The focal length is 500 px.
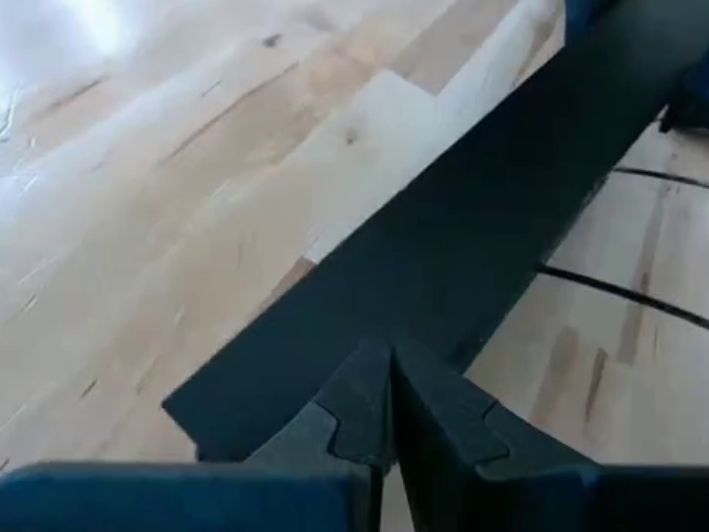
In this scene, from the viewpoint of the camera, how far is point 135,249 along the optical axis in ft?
0.74

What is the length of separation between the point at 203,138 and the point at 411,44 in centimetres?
20.2

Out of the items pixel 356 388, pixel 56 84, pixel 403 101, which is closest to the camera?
pixel 356 388

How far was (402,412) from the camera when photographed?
0.292 feet

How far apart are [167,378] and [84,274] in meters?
0.06

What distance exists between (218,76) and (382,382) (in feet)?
0.92

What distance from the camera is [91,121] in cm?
26.3

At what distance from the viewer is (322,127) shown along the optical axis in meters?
0.31

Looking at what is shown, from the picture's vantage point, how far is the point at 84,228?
0.740 ft

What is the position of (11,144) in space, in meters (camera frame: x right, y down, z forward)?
(-0.170, -0.060, 0.241)

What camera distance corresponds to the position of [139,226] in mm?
234

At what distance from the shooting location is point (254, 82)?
0.32 meters

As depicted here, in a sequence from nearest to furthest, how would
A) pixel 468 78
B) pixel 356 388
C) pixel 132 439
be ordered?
pixel 356 388 → pixel 132 439 → pixel 468 78

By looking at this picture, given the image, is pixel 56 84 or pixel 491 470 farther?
pixel 56 84

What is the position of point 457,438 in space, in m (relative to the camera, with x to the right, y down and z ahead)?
(0.013, 0.022, 0.064)

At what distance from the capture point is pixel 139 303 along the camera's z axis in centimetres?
21.2

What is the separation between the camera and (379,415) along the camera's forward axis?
0.07 meters

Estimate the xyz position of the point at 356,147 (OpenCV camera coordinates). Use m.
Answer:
(0.001, -0.072, 0.307)

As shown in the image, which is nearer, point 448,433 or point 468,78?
point 448,433

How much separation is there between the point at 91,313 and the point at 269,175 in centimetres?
11.8

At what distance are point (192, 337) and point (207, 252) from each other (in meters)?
0.04

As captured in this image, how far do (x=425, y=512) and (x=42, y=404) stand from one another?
0.534ft
